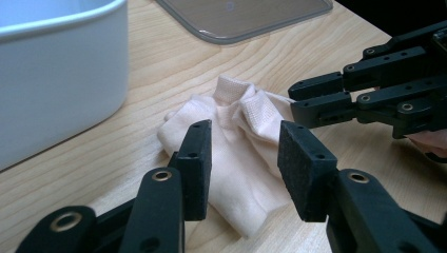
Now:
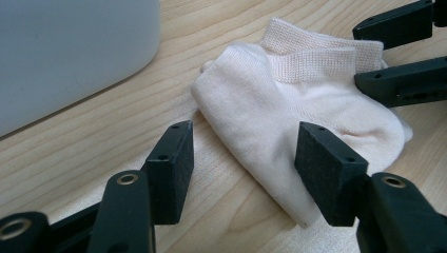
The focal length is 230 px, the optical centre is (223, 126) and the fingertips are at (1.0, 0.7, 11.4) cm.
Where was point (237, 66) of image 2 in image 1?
[194, 116]
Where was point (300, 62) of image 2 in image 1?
[241, 111]
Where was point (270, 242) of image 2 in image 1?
out of view
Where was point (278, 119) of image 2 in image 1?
[225, 156]
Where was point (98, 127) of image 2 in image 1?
[72, 167]
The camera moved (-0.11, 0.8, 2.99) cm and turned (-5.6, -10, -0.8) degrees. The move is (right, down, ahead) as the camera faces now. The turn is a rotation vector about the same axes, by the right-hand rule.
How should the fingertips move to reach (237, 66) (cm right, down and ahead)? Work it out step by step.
Match in image 1: (194, 116)
Lens distortion: small
With the camera's turn undone = (194, 116) rotated by (5.6, 10, 0.8) degrees = (235, 93)
Shift in y = 93 − 66 = 27 px
Pixels from centre = 93 − 126 = -33 px
Depth = (focal length × move down − pixels from centre × move ahead) ÷ shift = (230 × 0.8 − (-33) × 2.99) ÷ 27 = (184 − (-98.67)) ÷ 27 = 282.67 ÷ 27 = 10.5 cm
Right of the camera = (x − centre x) × depth ÷ focal length = (237 − 223) × 10.5 ÷ 230 = 0.6 cm
Down from the camera = (y − centre y) × depth ÷ focal length = (66 − 126) × 10.5 ÷ 230 = -2.7 cm
Offset = (right, down, depth) − fingertips = (0.6, -2.7, 10.5) − (1.0, 0.7, 11.4) = (-0.4, -3.4, -0.9) cm
Between the fingers? no
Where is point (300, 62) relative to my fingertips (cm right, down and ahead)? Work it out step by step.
Match in image 1: (241, 111)
Lens distortion: small
With the camera's turn undone = (241, 111) rotated by (5.6, 10, 0.8) degrees = (283, 88)
Shift in y = 88 − 62 = 26 px
Pixels from centre = 88 − 126 = -38 px
Depth = (focal length × move down − pixels from centre × move ahead) ÷ shift = (230 × 0.8 − (-38) × 2.99) ÷ 26 = (184 − (-113.62)) ÷ 26 = 297.62 ÷ 26 = 11.4 cm
Right of the camera = (x − centre x) × depth ÷ focal length = (300 − 223) × 11.4 ÷ 230 = 3.8 cm
Down from the camera = (y − centre y) × depth ÷ focal length = (62 − 126) × 11.4 ÷ 230 = -3.2 cm
Offset = (right, down, depth) − fingertips = (3.8, -3.2, 11.4) − (1.0, 0.7, 11.4) = (2.8, -3.9, 0.0) cm
Between the fingers? no
